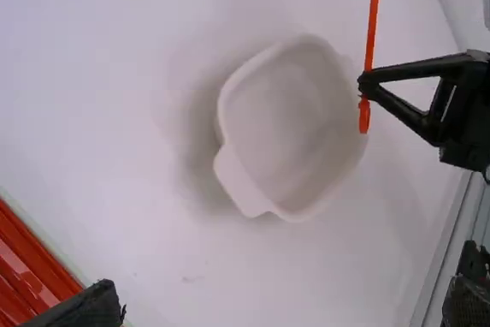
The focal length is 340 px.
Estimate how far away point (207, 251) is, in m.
0.273
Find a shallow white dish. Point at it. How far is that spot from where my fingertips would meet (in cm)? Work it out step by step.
Where the fingertips would meet: pixel (282, 296), depth ≈ 9.5 cm
Shallow white dish: pixel (292, 138), depth ≈ 35.6 cm
Ahead = object depth - fingertip depth = 35.6 - 9.5 = 26.1 cm
Right of the fingertips ≈ 1.1 cm
Down from the fingertips ≈ -7.4 cm
Total distance = √(ahead² + right² + down²) = √(26.1² + 1.1² + (-7.4)²) = 27.2 cm
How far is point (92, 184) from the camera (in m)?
0.224
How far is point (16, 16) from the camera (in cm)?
21.0
